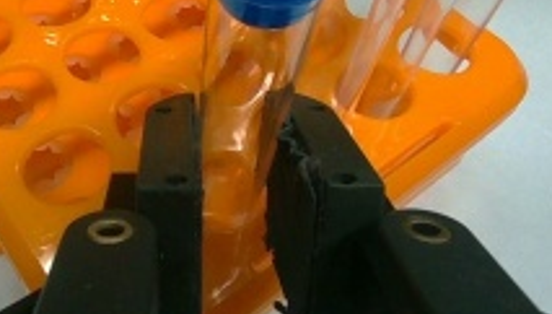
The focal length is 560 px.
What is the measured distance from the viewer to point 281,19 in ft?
0.20

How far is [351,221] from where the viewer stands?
0.254ft

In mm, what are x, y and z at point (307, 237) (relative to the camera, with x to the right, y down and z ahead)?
(4, 11, 79)

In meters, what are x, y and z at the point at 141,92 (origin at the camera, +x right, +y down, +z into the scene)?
(-0.031, -0.015, 0.125)

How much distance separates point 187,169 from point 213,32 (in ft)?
0.07

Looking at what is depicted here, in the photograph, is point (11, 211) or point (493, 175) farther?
point (493, 175)

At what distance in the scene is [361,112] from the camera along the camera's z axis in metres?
0.13

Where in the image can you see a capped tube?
(268, 9)

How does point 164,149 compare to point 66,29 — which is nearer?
point 164,149

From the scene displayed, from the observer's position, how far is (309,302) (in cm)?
7.9

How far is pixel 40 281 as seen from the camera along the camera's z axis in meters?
0.10

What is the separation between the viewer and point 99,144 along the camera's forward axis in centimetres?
11.7

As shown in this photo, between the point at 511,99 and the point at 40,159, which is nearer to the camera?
the point at 40,159

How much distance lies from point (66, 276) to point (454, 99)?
0.10 metres

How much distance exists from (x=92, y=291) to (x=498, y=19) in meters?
0.21

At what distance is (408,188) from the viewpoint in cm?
12.8

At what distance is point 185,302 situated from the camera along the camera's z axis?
80 mm

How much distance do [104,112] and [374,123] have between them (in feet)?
0.20
